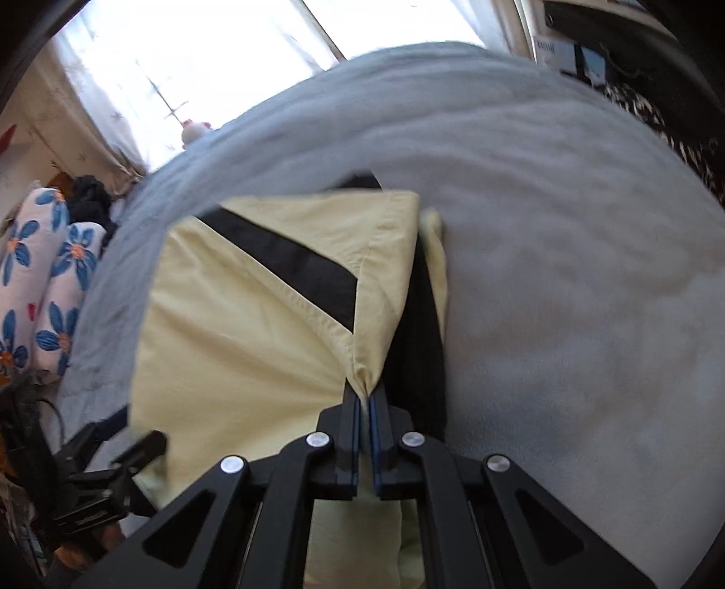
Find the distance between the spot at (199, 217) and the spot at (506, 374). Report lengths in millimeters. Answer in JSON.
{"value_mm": 316}
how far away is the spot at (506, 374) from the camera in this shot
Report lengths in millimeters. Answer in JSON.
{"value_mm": 141}
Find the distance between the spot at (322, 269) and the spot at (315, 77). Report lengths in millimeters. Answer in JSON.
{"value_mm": 902}
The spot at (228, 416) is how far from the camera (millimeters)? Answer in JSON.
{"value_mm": 147}
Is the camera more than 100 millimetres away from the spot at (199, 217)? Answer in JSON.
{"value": true}
